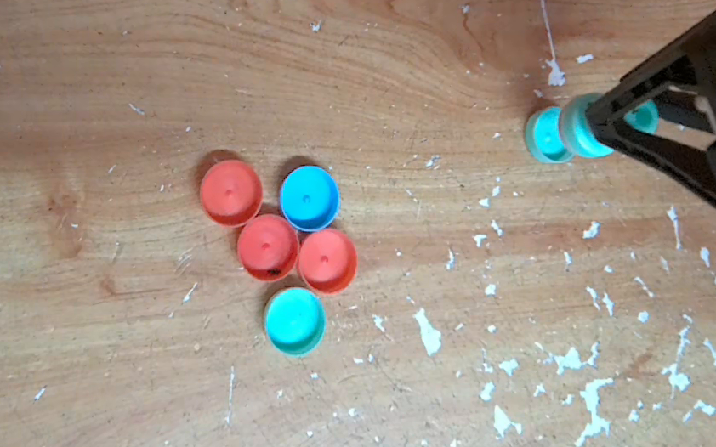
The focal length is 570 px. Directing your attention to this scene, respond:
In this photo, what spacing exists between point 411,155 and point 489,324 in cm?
8.3

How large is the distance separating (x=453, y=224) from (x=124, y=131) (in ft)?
0.508

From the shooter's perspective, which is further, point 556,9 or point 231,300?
point 556,9

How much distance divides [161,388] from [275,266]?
6.6 cm

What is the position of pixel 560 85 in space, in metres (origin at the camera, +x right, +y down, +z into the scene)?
(0.101, -0.067, 0.304)

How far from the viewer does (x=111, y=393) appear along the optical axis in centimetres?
22.4

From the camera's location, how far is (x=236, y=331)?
0.794 feet

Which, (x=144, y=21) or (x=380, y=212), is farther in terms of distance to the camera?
(x=380, y=212)

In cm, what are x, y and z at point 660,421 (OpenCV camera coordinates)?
(14.8, 9.0, 31.7)

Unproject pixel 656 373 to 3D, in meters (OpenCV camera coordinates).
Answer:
(0.147, 0.069, 0.317)

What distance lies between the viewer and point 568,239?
0.990 feet

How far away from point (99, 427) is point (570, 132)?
232 millimetres

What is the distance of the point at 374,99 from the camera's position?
267 mm

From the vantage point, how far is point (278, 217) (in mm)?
244

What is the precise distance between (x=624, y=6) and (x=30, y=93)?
0.299 meters

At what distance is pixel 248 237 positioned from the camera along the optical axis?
0.241 metres

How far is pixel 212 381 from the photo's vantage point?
238mm

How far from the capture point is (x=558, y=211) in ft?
0.985

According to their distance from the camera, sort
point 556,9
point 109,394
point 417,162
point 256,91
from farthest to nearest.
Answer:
point 556,9
point 417,162
point 256,91
point 109,394

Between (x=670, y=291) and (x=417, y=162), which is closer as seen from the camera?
(x=417, y=162)

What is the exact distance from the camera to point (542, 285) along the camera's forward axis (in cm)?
29.6

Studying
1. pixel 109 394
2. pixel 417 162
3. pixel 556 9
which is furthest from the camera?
pixel 556 9

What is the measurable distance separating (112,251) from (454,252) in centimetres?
15.4
